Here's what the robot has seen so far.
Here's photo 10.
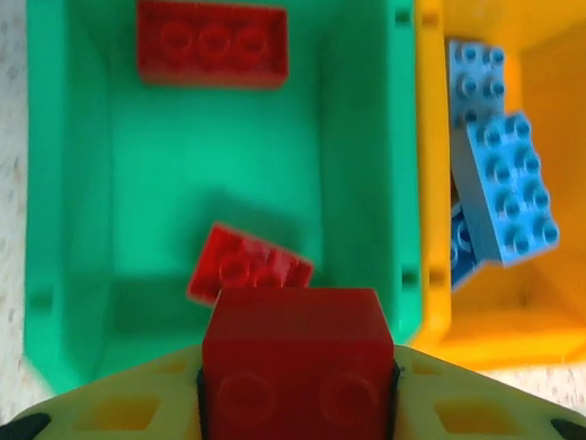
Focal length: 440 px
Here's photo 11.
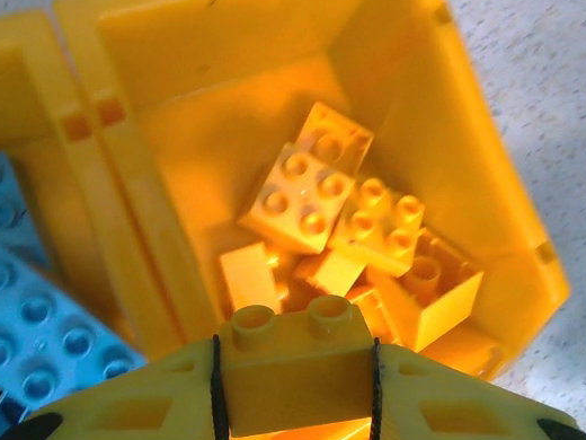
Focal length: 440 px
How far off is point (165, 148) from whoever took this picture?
0.193 m.
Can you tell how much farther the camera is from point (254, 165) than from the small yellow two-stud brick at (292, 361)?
0.121 m.
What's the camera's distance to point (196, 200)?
0.195 m.
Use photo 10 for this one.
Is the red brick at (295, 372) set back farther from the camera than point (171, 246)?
No.
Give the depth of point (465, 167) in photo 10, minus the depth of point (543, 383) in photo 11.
-0.036 m.
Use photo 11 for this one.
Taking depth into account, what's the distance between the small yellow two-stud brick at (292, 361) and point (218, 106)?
0.146 m.
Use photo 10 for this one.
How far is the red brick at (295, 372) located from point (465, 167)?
0.155 m.
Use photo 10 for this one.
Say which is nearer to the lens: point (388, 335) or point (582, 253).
Point (388, 335).
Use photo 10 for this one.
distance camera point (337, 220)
0.200 m.
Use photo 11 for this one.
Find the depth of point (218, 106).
0.201 m.
